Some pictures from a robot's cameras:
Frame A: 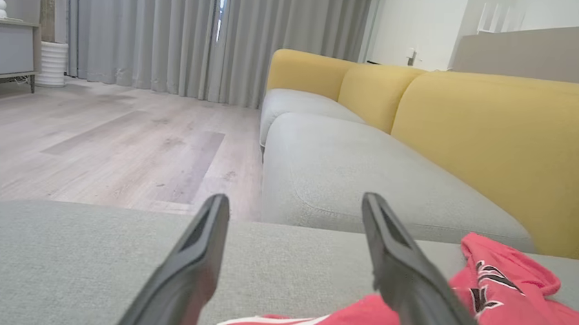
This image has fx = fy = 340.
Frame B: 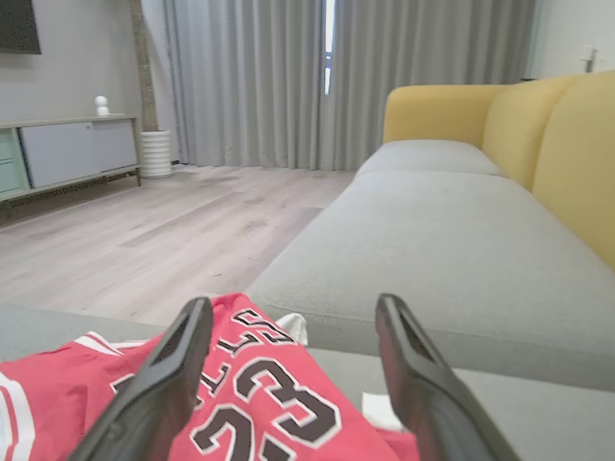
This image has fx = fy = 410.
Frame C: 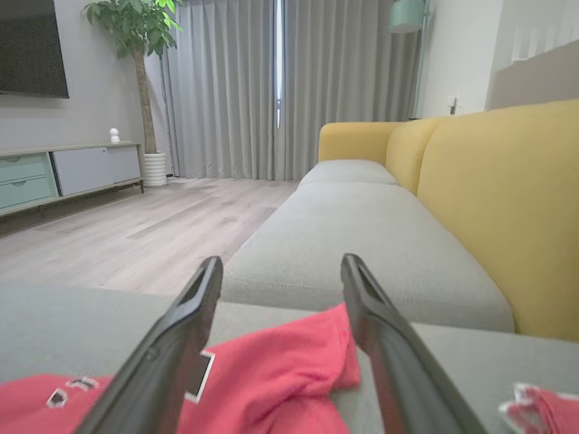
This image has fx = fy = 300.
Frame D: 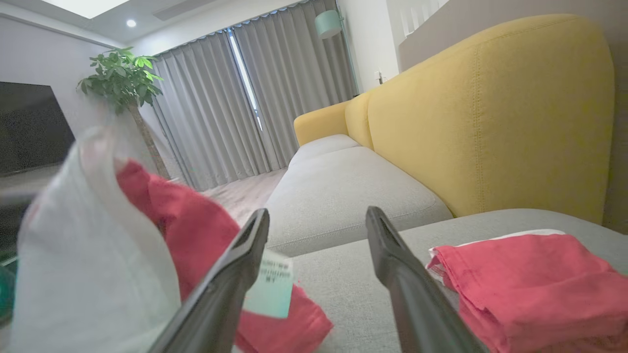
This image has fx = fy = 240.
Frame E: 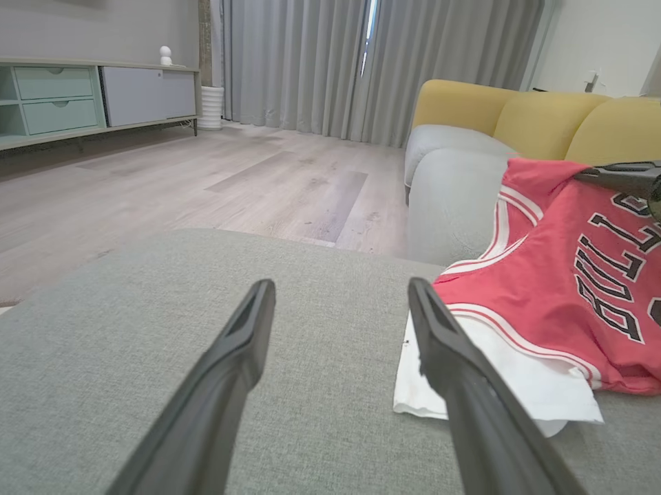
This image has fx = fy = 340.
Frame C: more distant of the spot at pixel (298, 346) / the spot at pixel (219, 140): The spot at pixel (219, 140)
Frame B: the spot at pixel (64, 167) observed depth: 7.6 ft
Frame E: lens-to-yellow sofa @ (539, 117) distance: 5.7 ft
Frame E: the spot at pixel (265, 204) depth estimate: 5.2 ft
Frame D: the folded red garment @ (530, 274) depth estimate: 0.7 ft
